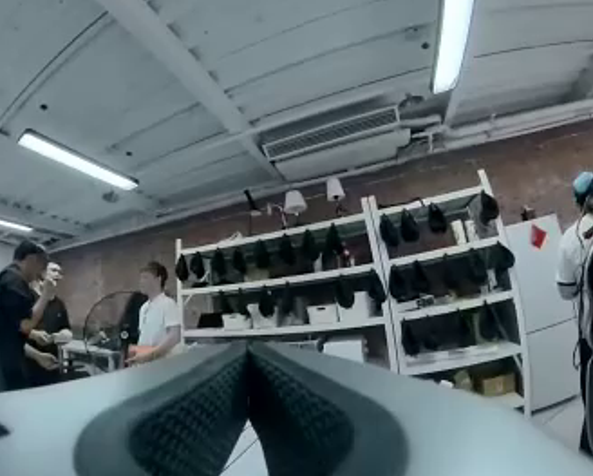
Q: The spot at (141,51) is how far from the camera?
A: 1.43 m.
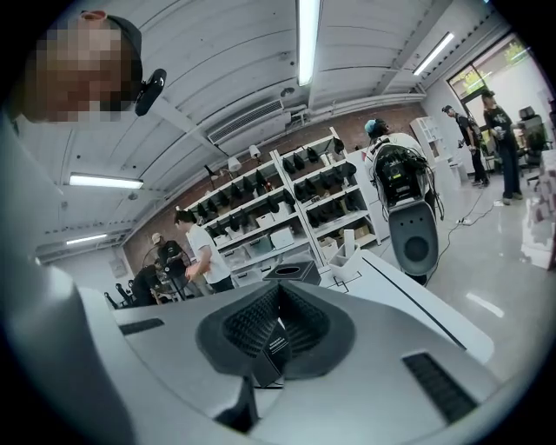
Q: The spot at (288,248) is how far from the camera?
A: 1.95 m.
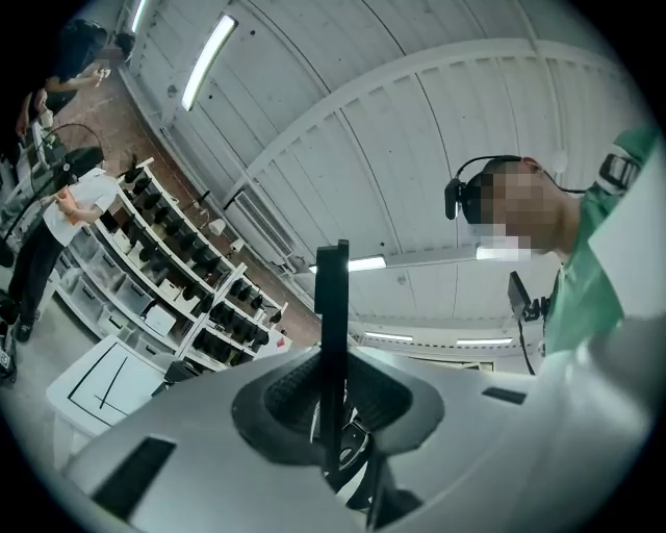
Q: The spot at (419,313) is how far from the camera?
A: 3.00 m.
